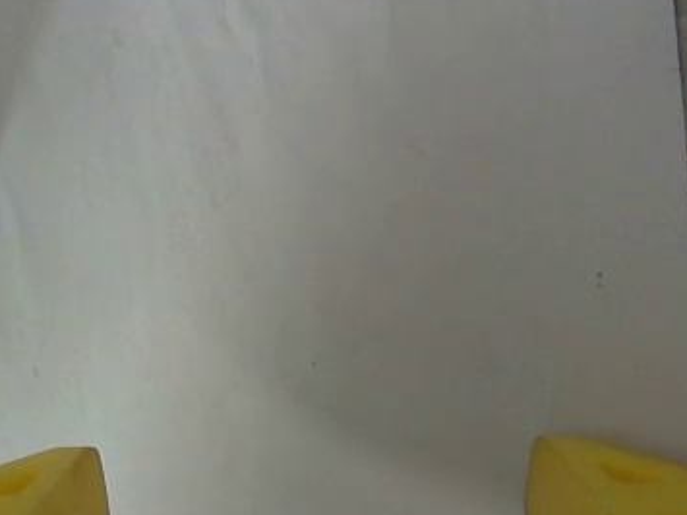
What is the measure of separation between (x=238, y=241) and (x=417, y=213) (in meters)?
0.037

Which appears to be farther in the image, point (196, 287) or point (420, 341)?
point (196, 287)

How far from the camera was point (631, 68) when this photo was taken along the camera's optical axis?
9.0 cm

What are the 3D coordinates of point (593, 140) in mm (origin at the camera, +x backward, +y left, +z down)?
(-93, -31, -14)

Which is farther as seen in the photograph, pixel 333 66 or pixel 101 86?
pixel 101 86

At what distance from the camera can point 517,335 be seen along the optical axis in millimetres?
101

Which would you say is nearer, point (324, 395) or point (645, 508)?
point (645, 508)

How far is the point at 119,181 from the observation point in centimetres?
15.2

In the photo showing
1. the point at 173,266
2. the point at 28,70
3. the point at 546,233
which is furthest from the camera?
the point at 28,70

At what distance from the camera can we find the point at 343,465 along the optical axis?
121mm

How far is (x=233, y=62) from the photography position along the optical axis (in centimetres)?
13.0

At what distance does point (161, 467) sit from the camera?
0.149 meters

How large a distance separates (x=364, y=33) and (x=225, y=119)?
0.032 m

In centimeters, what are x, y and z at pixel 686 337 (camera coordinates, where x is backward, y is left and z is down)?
(-8.9, -3.9, 0.9)

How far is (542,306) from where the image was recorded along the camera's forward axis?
0.325 feet

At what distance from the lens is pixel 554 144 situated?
96 millimetres

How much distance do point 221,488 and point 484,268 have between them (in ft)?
0.220

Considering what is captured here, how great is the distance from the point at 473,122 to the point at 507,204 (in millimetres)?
12

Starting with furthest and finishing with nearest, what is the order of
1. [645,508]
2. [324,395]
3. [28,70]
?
[28,70]
[324,395]
[645,508]

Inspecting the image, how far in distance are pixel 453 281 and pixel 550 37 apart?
3.5cm

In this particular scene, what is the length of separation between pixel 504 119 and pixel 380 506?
0.198 ft

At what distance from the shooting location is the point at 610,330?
0.094 meters

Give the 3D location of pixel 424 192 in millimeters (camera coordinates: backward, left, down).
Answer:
(-108, -12, -9)
